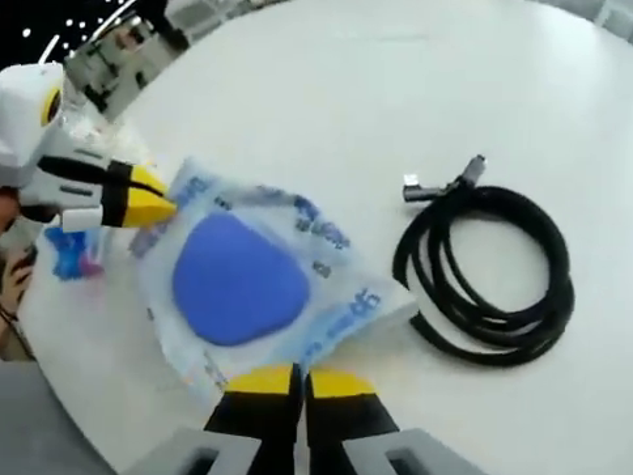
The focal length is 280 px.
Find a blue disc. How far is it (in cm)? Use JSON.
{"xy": [242, 288], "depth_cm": 15.9}
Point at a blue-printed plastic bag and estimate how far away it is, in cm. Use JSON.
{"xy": [352, 300], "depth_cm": 12.7}
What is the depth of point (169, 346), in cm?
16.0
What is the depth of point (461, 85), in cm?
21.3
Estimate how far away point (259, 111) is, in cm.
28.9
